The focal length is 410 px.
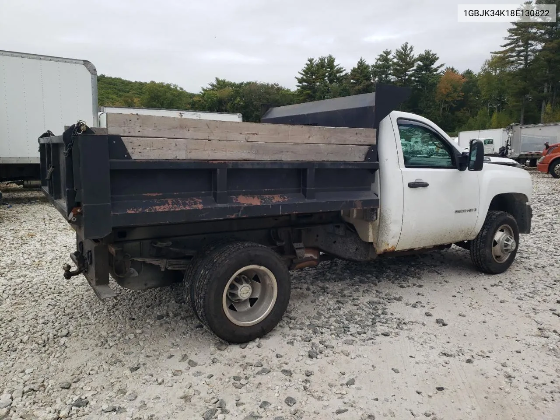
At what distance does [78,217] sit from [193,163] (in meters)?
0.90

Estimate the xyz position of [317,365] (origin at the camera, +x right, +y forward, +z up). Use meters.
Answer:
(0.29, 3.23, -1.23)

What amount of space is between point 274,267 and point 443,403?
162 centimetres

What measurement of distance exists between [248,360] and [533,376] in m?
2.17

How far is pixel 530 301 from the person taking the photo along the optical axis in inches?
179

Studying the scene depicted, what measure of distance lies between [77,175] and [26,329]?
189 centimetres

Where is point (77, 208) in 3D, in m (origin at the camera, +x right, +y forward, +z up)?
(-1.44, 2.92, 0.01)

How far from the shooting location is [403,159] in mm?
4414

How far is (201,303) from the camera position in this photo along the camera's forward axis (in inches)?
130

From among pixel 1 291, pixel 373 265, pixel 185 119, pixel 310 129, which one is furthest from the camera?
pixel 373 265

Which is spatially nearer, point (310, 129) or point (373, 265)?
point (310, 129)

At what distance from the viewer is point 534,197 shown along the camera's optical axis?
1294 cm

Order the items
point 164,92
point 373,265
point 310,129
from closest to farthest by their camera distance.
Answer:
point 310,129
point 373,265
point 164,92

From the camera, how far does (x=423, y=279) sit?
5.31 metres

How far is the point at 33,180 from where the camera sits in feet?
38.5

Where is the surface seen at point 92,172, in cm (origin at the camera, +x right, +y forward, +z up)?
(-125, 274, 25)

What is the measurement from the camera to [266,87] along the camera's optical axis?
192 ft

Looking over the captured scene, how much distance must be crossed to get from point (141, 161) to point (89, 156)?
348 mm

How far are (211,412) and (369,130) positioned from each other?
2.83 m

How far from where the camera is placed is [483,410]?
271 centimetres

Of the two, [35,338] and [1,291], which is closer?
[35,338]

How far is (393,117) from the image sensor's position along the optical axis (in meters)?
4.48

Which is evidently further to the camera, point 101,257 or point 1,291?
point 1,291
